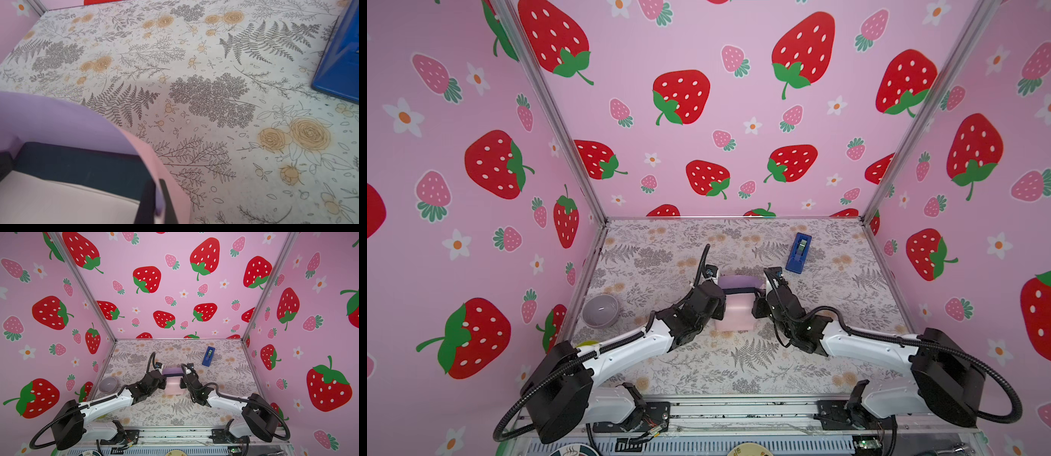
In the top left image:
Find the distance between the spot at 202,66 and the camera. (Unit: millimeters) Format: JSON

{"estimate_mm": 306}

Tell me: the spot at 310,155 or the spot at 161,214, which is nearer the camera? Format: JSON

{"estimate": "spot at 161,214"}

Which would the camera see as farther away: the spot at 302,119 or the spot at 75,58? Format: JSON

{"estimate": "spot at 75,58"}

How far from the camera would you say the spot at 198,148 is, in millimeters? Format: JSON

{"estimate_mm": 244}

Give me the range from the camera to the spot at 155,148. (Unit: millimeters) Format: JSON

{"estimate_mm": 253}

